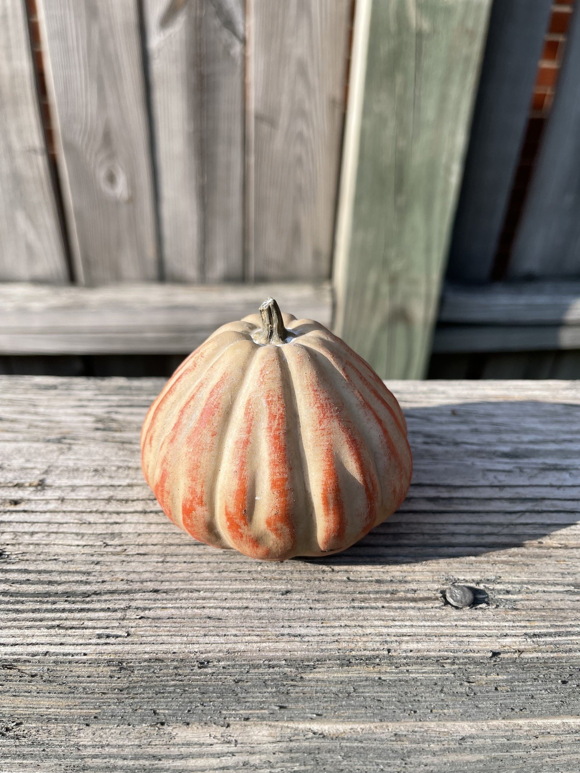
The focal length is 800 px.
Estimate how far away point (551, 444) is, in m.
0.359
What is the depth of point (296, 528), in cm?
26.7
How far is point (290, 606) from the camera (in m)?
0.274
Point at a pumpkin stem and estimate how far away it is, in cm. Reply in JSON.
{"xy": [271, 325], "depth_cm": 27.8}
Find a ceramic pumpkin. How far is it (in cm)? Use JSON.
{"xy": [275, 440], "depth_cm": 26.1}
